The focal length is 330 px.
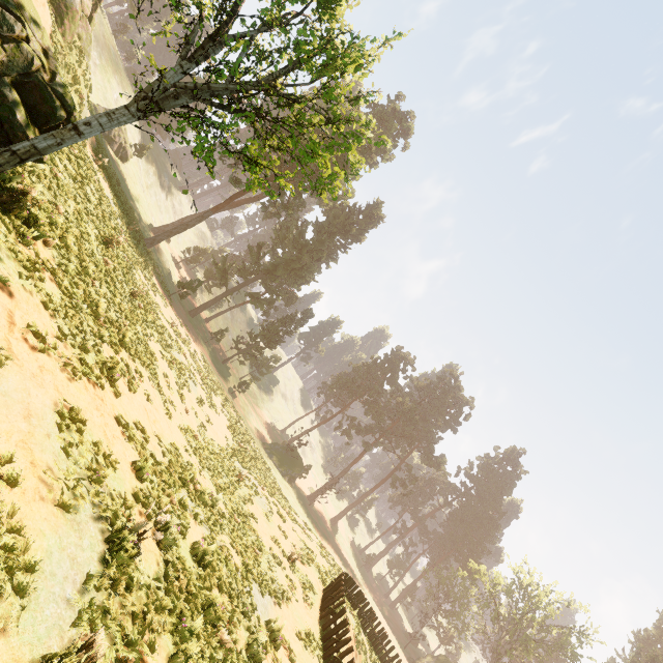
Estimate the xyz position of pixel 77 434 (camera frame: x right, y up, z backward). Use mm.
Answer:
(-4909, -1990, -6398)

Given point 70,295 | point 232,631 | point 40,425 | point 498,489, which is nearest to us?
point 40,425

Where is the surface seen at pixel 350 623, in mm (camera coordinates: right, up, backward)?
(1024, -15587, -17719)

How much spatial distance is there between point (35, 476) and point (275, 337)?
4579 centimetres

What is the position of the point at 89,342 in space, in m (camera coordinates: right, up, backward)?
(-6.32, -0.28, -8.66)

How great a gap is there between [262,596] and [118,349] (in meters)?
9.91

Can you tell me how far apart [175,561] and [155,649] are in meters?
1.83

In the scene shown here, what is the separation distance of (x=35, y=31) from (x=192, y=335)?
32203 mm

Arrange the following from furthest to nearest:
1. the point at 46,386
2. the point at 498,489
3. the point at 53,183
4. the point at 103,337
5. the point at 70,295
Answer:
the point at 498,489 → the point at 53,183 → the point at 103,337 → the point at 70,295 → the point at 46,386

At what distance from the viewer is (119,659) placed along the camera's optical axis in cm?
450

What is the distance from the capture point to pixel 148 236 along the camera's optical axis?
36.8 m

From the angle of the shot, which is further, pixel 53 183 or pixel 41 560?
pixel 53 183

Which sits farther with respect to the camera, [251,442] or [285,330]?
[285,330]

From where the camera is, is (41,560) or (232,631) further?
(232,631)

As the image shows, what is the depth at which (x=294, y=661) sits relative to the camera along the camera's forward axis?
10508mm

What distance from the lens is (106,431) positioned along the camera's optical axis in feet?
24.6

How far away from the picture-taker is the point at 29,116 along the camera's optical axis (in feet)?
26.1

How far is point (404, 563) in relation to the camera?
74250 mm

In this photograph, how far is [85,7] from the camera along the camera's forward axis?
19172 millimetres

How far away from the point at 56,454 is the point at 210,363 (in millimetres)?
38247

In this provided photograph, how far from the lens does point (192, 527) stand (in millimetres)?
9141

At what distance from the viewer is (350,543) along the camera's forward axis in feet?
219

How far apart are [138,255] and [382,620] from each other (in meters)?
55.4
